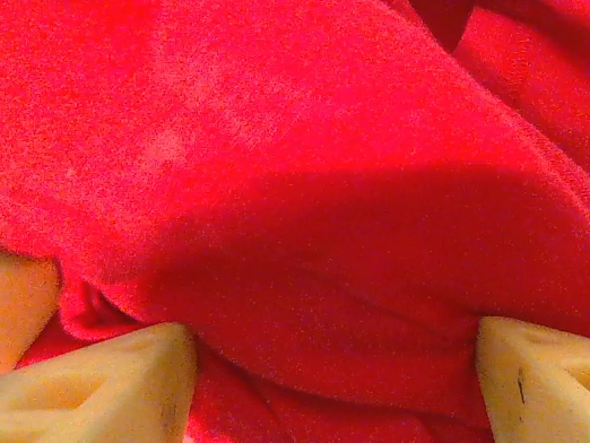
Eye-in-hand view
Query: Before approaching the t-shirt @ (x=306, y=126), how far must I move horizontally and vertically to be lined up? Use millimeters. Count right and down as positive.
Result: [-5, -47]
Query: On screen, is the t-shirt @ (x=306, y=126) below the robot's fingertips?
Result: no
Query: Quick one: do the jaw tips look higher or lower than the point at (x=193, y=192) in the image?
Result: lower
